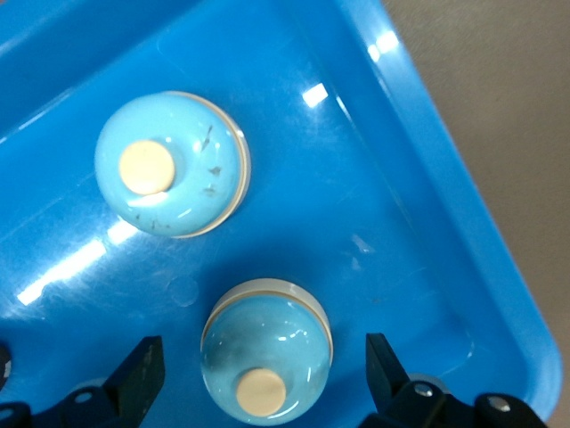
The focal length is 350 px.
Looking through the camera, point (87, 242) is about 6.7 inches away.
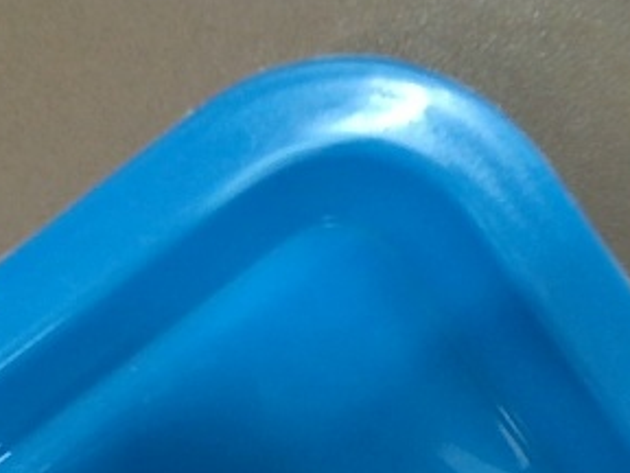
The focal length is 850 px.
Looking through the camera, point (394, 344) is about 6.3 inches away.
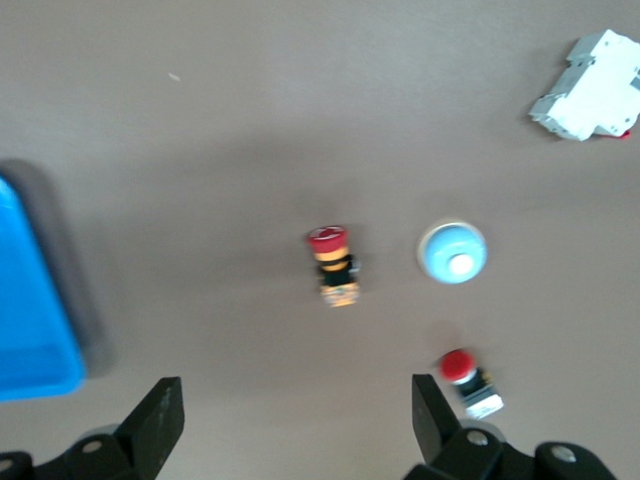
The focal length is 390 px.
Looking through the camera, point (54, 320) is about 16.1 inches away.
